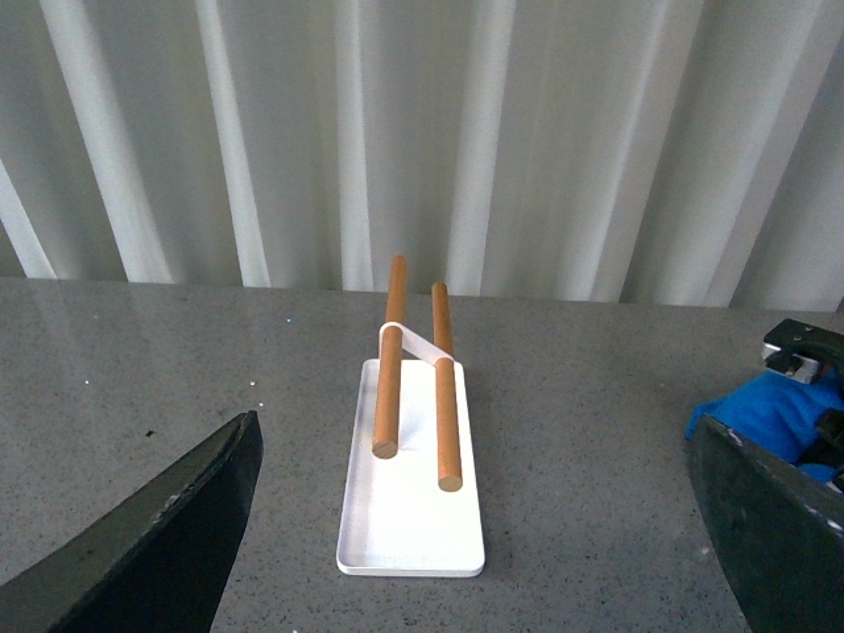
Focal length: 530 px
<question>For a straight-on approach to the tray seen at 409,508, what lateral and vertical repositioning does the gripper need first? I need it in inches. Roughly is fine.</question>
<answer>Left by 1in; down by 10in</answer>
<question>Tell me the sideways distance I'd have to cover to line up with the towel seen at 778,409. I need it in inches. Roughly is fine.</question>
<answer>Right by 10in</answer>
<question>In the direction the gripper is pointing, how far off is the tray seen at 409,508? I need it in inches. Roughly is fine.</question>
<answer>8in</answer>
